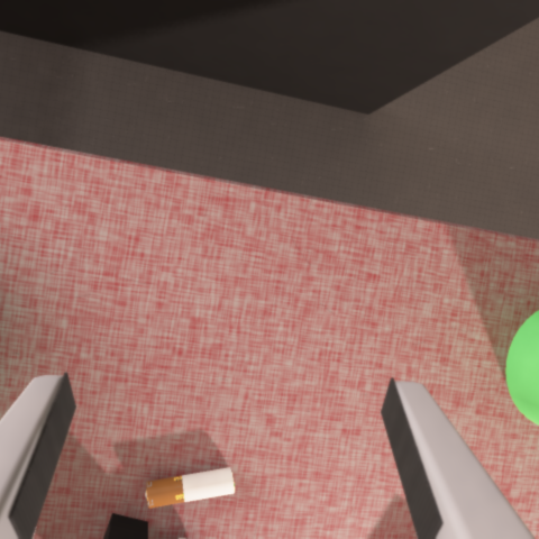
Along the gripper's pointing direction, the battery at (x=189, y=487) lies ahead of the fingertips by 3.0 inches.
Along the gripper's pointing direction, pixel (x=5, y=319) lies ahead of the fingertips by 4.9 inches.
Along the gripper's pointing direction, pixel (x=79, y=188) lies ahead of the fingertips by 6.6 inches.
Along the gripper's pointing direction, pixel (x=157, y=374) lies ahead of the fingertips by 4.6 inches.
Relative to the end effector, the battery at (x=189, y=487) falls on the left.
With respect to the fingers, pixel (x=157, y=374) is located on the left.
